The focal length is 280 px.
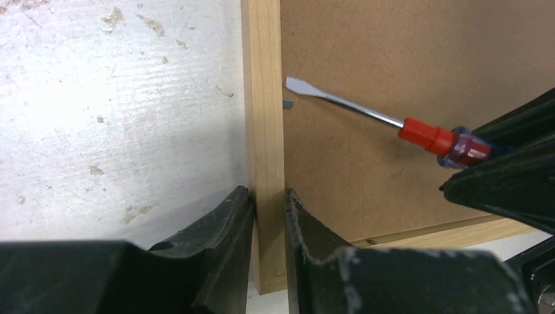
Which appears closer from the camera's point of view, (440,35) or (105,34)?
(105,34)

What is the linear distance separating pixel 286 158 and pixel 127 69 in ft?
0.288

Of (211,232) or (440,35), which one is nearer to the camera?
(211,232)

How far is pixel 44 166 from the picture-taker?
0.395ft

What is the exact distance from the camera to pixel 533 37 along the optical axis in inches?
7.98

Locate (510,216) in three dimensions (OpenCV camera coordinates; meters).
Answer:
(0.100, 0.024, 0.120)

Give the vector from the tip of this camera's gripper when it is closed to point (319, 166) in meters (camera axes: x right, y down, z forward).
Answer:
(0.030, -0.014, 0.012)

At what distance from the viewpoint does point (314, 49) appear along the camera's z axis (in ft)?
0.497

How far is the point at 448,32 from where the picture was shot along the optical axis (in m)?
0.178

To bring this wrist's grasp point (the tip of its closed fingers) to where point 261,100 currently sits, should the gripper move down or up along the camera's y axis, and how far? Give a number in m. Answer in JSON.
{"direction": "up", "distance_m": 0.045}

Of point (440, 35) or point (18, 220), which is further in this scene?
point (440, 35)

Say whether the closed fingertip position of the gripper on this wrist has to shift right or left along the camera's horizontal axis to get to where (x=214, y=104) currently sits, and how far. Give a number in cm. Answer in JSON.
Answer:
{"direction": "left", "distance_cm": 2.5}

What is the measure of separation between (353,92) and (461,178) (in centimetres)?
7.1

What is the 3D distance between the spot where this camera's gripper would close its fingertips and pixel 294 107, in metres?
0.048

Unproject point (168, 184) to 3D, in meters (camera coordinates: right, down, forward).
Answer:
(-0.053, 0.012, 0.139)

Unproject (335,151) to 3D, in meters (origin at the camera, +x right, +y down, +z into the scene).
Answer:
(0.034, -0.005, 0.163)

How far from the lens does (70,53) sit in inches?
4.67

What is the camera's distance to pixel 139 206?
0.444 ft

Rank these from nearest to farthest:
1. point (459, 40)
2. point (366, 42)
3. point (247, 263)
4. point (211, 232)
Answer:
point (211, 232) < point (247, 263) < point (366, 42) < point (459, 40)

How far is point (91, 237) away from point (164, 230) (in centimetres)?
3.2

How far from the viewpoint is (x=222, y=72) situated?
14.1 centimetres

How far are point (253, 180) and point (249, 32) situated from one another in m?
0.070

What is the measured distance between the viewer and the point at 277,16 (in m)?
0.133

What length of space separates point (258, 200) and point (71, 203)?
0.278 feet

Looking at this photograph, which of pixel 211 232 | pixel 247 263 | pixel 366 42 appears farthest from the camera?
pixel 366 42

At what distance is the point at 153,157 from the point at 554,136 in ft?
0.545

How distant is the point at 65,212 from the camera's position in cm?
12.5
